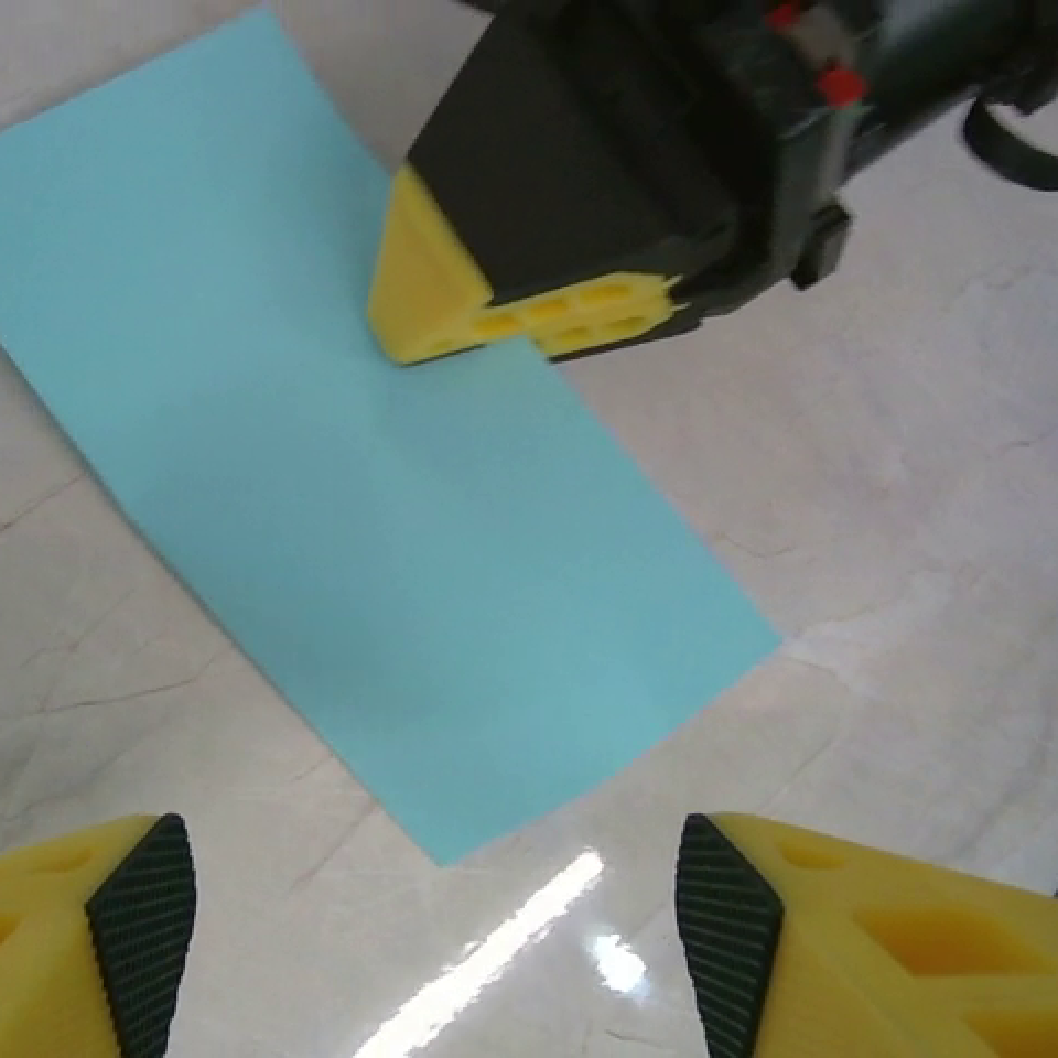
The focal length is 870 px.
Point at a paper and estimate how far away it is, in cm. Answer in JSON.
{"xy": [435, 552], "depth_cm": 20.2}
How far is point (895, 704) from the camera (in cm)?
27.3
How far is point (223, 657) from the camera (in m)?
0.193
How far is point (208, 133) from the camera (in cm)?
21.2
